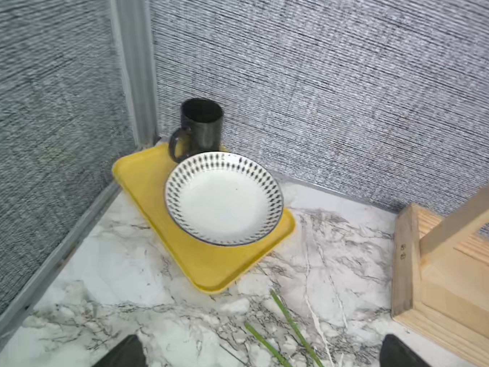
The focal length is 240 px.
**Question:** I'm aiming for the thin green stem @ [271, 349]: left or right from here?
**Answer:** right

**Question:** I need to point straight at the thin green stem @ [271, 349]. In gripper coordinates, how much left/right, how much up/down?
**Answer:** right: 2 cm / down: 21 cm

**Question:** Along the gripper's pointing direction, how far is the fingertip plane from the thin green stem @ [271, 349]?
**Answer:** 14 cm

